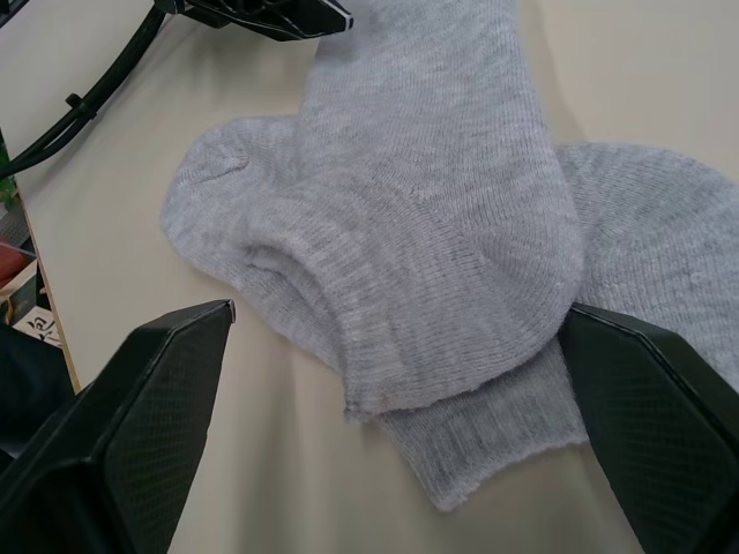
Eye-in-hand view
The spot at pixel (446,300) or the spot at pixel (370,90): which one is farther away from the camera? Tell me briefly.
Farther: the spot at pixel (370,90)

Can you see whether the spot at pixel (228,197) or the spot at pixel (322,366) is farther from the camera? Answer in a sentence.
The spot at pixel (228,197) sits farther back.

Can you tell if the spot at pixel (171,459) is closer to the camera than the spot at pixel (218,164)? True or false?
True

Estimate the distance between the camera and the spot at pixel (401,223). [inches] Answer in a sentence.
The spot at pixel (401,223) sits about 4.3 inches away.

